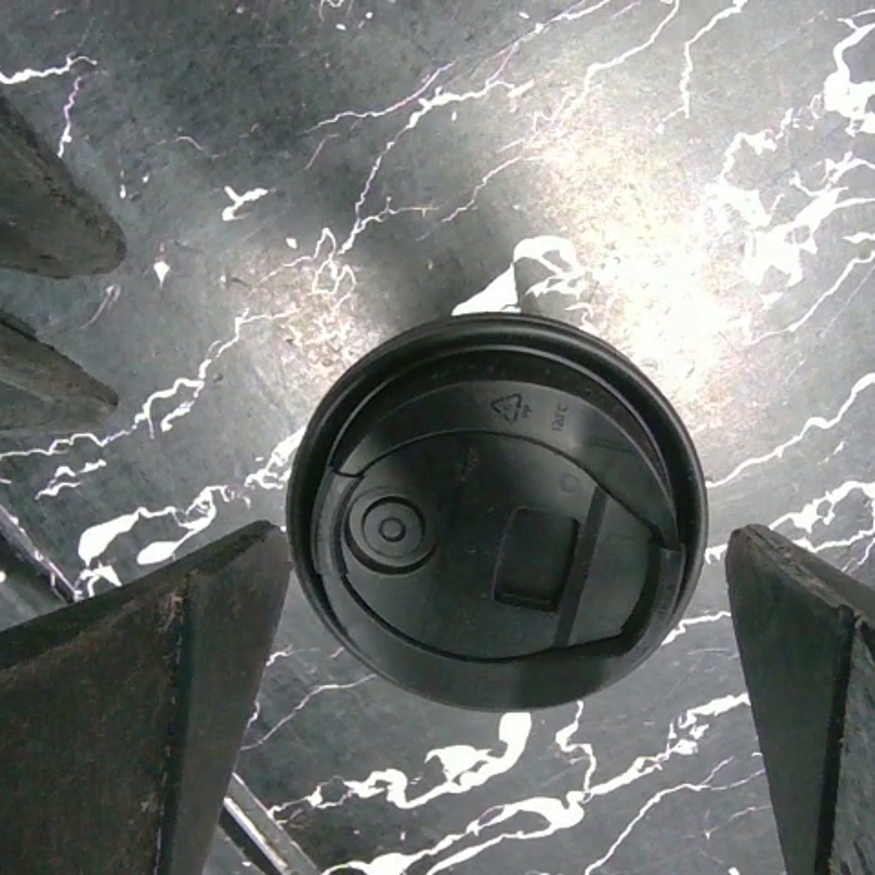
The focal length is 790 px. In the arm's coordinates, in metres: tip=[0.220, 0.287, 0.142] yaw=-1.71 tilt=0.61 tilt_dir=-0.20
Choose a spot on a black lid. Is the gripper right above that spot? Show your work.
Black lid: pixel (500, 514)
Where the gripper would land: (501, 528)
Error right in the image ≈ 0.001 m
Error up in the image ≈ 0.002 m
Image right, in the arm's axes = (cos(yaw), sin(yaw)) = (cos(-1.71), sin(-1.71)) = (-0.139, -0.990)
Image up, in the arm's axes = (-sin(yaw), cos(yaw)) = (0.990, -0.139)
Move = error right · image right + error up · image up = 0.001 · (-0.139, -0.990) + 0.002 · (0.990, -0.139) = (0.002, -0.001) m
Goal = tip + move = (0.220, 0.287) + (0.002, -0.001) = (0.222, 0.286) m
Distance to move = √(0.002² + (-0.001)²) = 0.002 m
Lined up (within 0.02 m)? 0.002 < 0.02, so yes
